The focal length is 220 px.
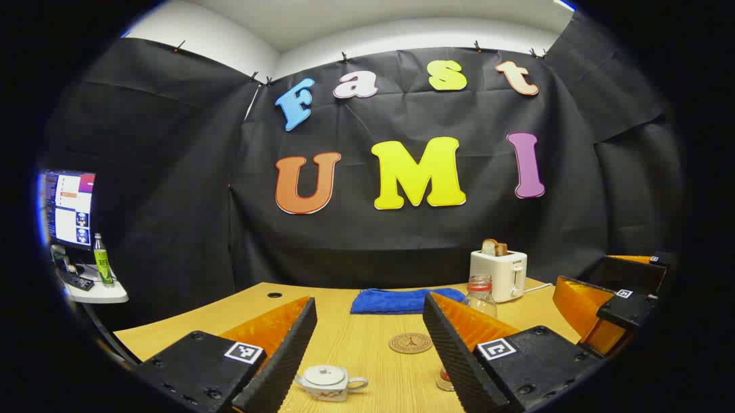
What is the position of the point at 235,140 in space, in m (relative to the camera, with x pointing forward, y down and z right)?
(0.957, -0.405, -0.711)

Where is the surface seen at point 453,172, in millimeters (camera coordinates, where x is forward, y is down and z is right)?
(748, -145, 319)

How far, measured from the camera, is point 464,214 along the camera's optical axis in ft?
2.352

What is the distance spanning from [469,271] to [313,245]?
0.584 metres

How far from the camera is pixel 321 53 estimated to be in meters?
1.131

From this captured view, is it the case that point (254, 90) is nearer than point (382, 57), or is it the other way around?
point (382, 57)

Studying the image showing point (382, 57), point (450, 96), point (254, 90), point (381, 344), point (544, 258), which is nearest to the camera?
point (381, 344)

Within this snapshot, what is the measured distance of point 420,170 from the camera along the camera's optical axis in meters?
0.776

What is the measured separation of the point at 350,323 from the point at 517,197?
29.28 inches

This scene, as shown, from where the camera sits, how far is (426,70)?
84.9 cm

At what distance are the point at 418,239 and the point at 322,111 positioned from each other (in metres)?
0.787

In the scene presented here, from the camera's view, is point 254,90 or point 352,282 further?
point 254,90

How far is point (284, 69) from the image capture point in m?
1.175

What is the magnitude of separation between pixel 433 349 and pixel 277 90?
1.489m

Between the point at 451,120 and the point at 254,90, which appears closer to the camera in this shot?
the point at 451,120

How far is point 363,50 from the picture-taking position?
105.1 cm

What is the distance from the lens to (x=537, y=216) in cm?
64.9

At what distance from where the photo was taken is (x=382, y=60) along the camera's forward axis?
3.025ft

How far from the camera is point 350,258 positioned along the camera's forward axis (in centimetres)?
77.1

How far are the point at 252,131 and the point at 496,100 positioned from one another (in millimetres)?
1241

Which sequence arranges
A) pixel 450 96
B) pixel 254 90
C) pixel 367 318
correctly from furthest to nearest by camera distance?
pixel 254 90 > pixel 450 96 > pixel 367 318

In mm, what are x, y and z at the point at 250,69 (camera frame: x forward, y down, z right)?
(1055, -1100, -828)

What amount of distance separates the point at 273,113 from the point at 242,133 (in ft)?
0.722
